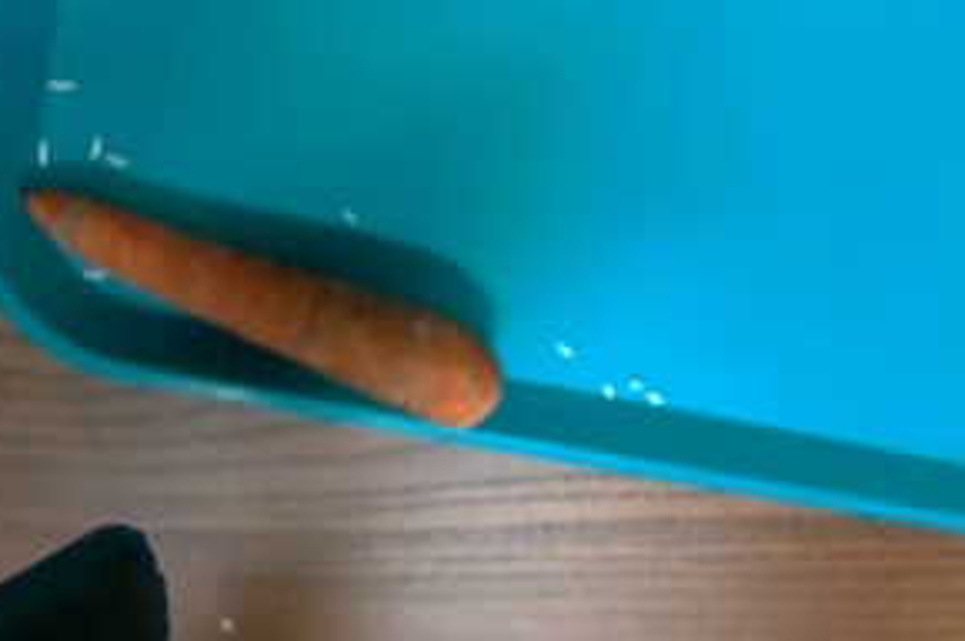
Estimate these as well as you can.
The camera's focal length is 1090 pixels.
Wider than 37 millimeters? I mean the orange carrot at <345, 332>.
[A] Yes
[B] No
B
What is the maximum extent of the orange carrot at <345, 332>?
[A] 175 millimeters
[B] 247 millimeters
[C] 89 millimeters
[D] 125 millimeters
D
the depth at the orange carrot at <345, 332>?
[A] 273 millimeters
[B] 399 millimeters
A
